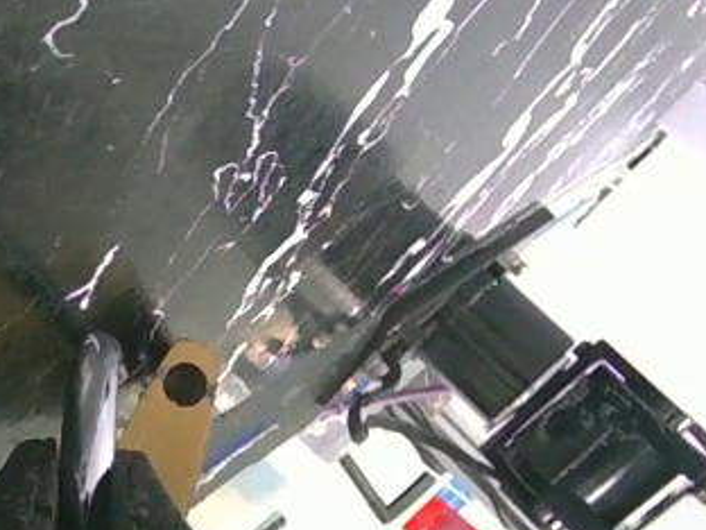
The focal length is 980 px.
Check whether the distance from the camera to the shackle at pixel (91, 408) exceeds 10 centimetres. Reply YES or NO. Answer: YES
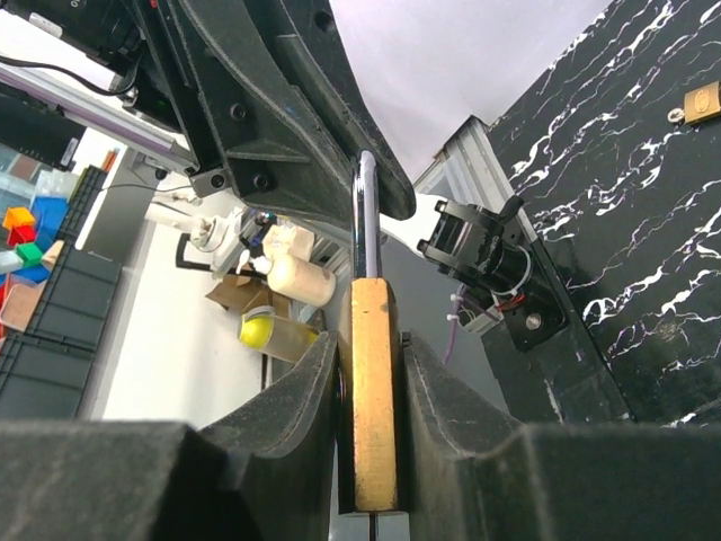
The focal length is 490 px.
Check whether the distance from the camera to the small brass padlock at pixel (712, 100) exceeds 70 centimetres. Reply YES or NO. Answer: NO
